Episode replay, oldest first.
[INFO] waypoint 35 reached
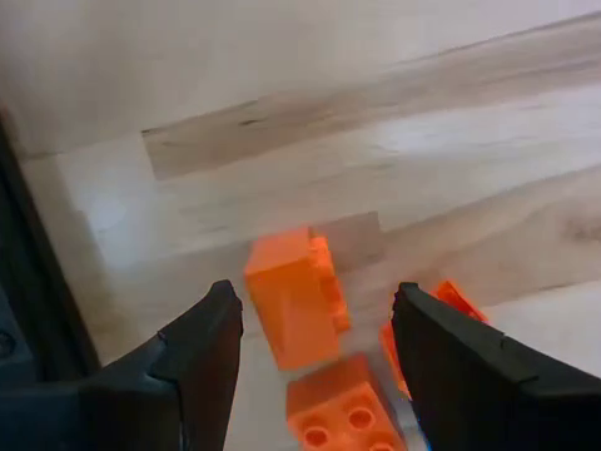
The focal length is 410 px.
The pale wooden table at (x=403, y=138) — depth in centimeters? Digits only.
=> 13.1
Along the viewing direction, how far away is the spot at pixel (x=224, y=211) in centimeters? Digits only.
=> 13.8
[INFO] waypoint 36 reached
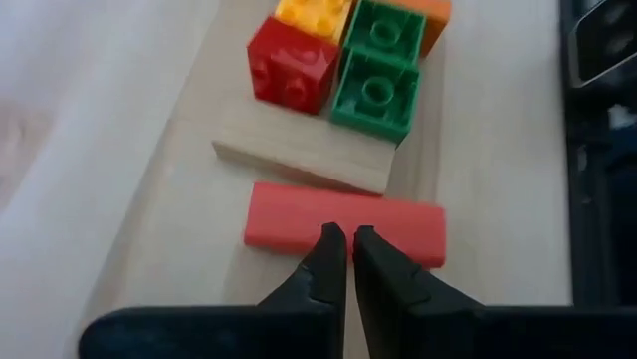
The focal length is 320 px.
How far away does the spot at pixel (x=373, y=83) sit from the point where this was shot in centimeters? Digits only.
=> 13.4
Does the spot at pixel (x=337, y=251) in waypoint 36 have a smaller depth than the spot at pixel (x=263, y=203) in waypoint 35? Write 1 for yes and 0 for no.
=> 1
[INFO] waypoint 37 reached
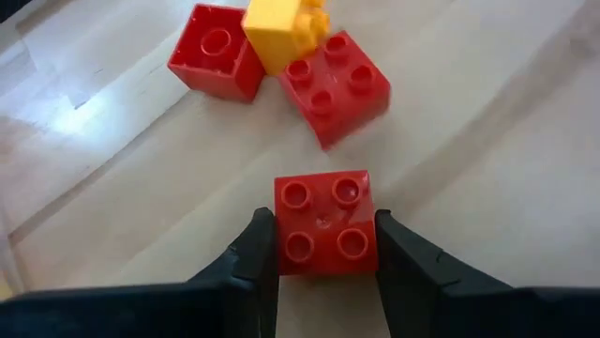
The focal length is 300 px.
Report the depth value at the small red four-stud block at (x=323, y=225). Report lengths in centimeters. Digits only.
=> 9.3
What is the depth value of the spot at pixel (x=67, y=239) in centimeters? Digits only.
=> 13.3
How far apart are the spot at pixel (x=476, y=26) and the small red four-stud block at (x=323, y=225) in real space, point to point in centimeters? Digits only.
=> 10.1
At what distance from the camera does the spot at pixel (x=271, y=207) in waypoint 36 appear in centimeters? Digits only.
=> 12.1
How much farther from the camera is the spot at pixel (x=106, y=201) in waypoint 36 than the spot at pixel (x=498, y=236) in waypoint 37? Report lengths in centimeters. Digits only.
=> 2.8
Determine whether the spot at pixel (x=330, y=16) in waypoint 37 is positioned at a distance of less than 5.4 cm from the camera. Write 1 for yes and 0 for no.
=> 0
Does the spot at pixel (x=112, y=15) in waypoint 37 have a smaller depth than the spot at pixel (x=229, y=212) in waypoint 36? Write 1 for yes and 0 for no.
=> 0
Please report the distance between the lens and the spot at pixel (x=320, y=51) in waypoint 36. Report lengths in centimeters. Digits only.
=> 12.5
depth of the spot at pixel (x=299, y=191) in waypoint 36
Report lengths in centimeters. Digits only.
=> 12.3
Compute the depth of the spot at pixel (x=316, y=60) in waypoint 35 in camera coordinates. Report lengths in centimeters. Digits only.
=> 12.5
